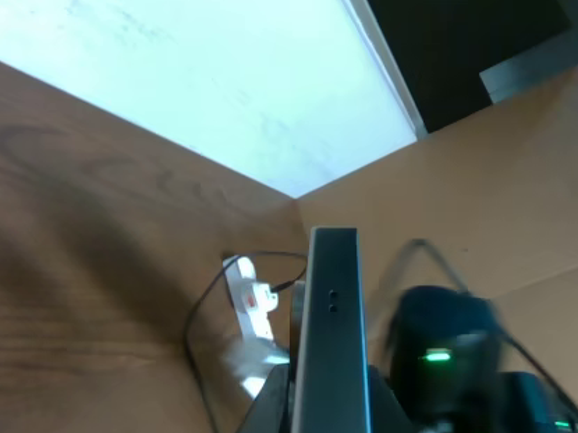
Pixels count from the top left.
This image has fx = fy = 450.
Checking the spot at pixel [546, 112] against the spot at pixel [258, 53], the one with less depth is the spot at pixel [258, 53].
From the viewpoint of this photo, the spot at pixel [212, 123] is 763 millimeters away.
Of the two, the spot at pixel [206, 194] and the spot at pixel [368, 3], the one nearest the camera is the spot at pixel [368, 3].
